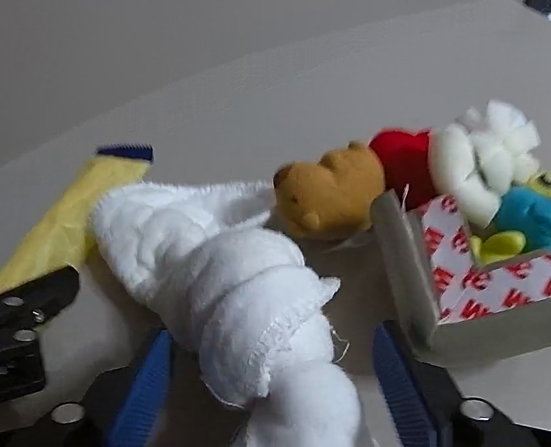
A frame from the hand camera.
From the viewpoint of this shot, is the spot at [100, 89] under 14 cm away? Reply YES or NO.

NO.

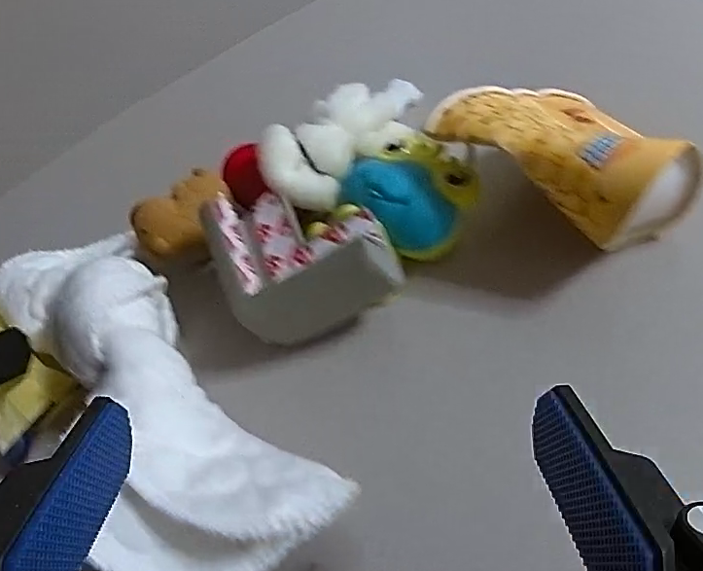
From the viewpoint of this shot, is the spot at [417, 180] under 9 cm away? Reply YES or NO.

NO.

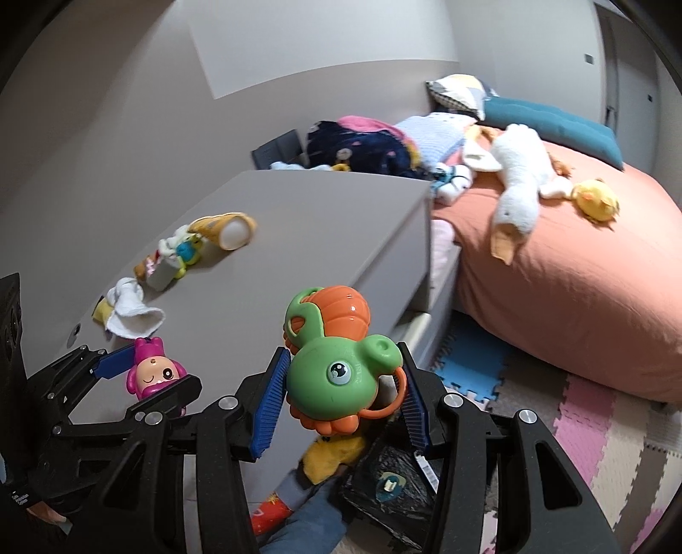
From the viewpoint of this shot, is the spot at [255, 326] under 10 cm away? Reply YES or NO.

NO.

